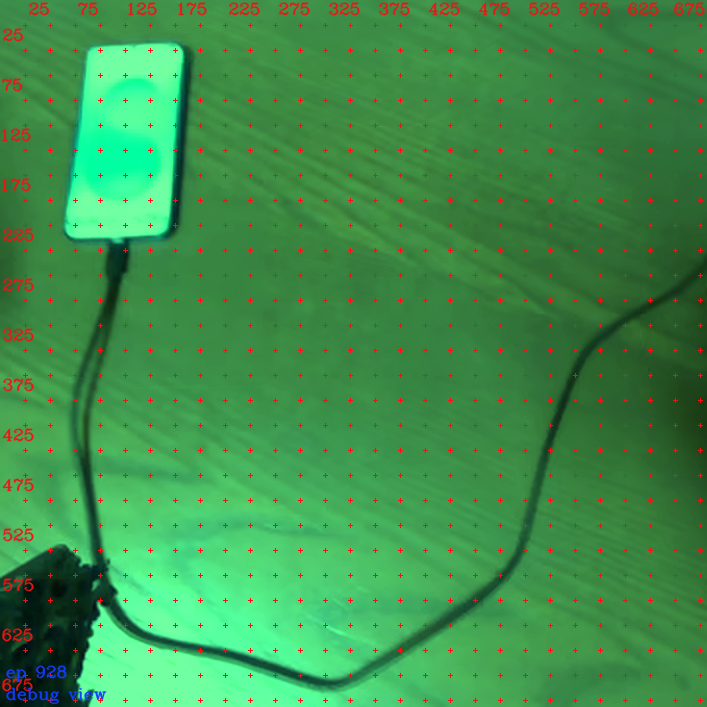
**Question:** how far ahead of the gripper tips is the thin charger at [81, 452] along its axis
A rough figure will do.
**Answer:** Roughly 261mm

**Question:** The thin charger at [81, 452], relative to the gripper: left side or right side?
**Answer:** Left

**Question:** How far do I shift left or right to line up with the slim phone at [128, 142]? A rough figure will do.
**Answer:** Left: 181mm

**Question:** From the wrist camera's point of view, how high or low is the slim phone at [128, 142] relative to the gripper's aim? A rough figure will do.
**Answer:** Up: 19mm

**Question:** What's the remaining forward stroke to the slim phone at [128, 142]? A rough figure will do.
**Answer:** Roughly 392mm

